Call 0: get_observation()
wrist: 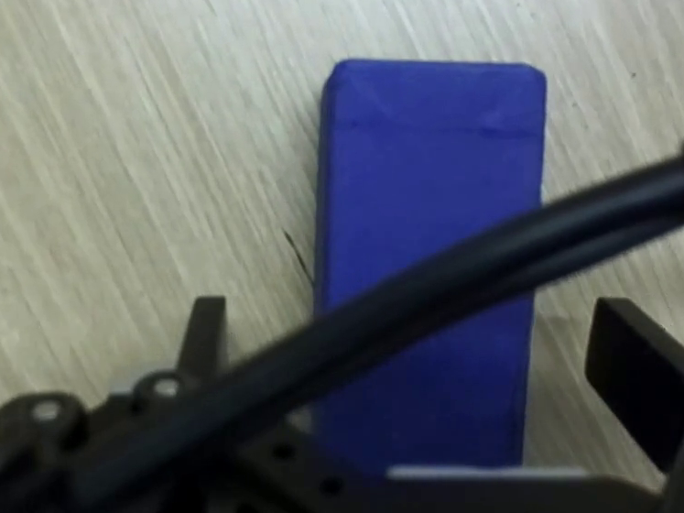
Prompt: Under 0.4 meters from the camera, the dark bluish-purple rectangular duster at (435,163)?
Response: Yes

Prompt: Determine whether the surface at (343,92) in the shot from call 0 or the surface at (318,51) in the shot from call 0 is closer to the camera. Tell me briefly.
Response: The surface at (343,92) in the shot from call 0 is in front.

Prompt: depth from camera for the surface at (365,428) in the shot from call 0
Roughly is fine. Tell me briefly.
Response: Close to 0.16 meters.

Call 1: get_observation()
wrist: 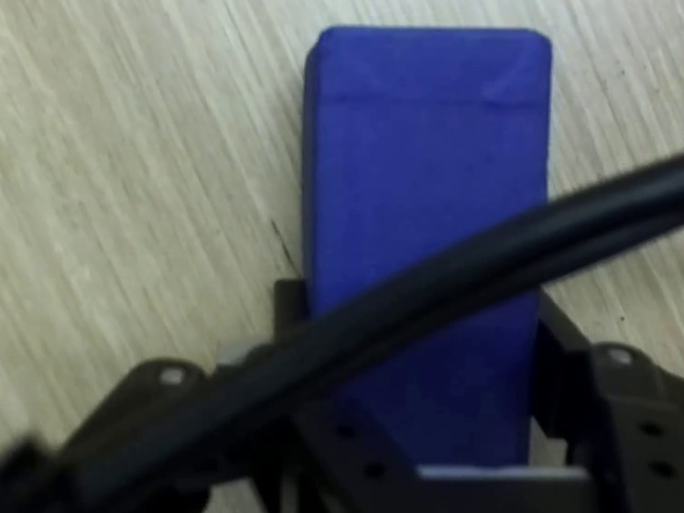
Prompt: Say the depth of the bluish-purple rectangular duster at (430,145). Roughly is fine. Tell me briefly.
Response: Approximately 0.14 meters.

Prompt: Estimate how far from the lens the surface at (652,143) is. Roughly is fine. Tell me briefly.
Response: Its depth is about 0.17 meters.

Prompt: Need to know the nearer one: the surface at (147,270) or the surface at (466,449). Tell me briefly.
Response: Closer: the surface at (466,449)

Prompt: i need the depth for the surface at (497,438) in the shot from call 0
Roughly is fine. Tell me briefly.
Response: I'd say 0.16 meters.

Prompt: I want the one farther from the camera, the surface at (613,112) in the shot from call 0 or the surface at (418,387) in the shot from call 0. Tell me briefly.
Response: Farther: the surface at (613,112) in the shot from call 0

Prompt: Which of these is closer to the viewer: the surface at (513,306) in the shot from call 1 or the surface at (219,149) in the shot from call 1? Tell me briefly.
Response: The surface at (513,306) in the shot from call 1.

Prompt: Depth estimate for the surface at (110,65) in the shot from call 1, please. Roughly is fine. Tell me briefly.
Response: It's 0.16 meters away.

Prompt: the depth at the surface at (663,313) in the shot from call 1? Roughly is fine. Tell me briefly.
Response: About 0.18 meters from the camera.

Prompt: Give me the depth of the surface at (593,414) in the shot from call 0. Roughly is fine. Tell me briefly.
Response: Estimated at 0.19 meters.

